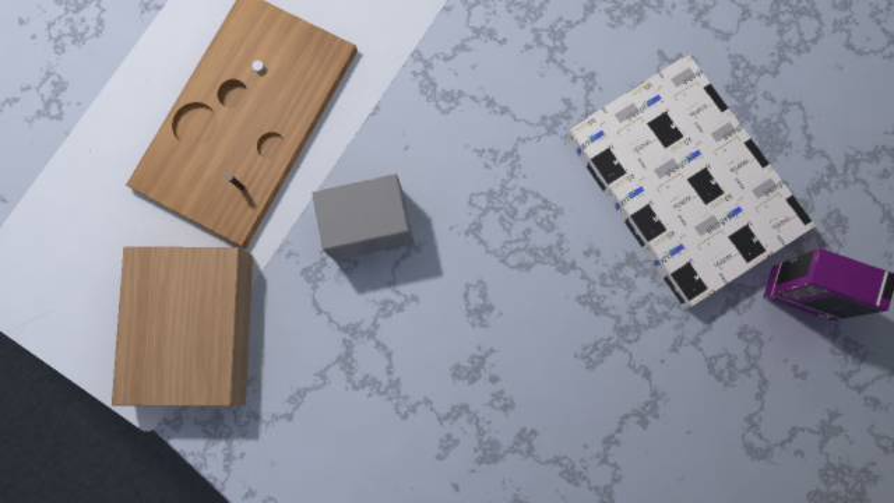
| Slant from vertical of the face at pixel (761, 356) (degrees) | 90 deg |
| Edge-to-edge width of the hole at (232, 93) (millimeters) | 26 millimeters |
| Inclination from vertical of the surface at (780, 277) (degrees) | 0 deg |
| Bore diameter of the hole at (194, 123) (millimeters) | 39 millimeters |
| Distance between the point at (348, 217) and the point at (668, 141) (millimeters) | 269 millimeters |
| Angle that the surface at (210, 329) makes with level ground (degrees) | 0 deg |
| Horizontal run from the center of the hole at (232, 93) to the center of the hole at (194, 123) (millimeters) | 42 millimeters |
